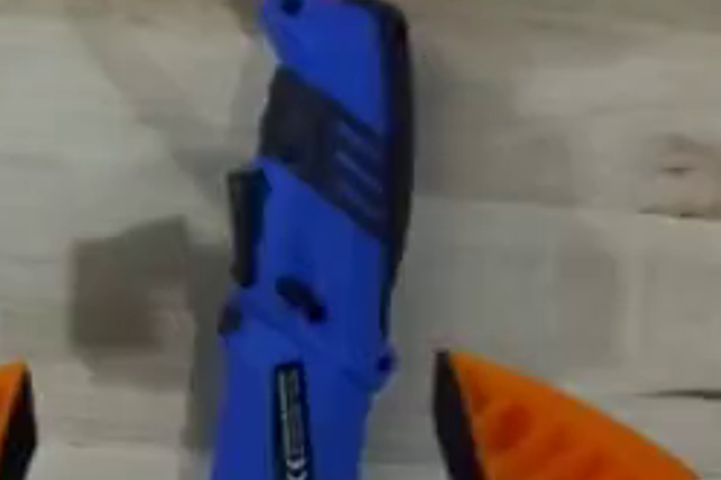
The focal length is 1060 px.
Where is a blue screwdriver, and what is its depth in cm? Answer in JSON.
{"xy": [319, 198], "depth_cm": 30.3}
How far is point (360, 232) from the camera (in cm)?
30.4
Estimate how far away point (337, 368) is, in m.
0.31
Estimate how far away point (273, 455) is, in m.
0.31
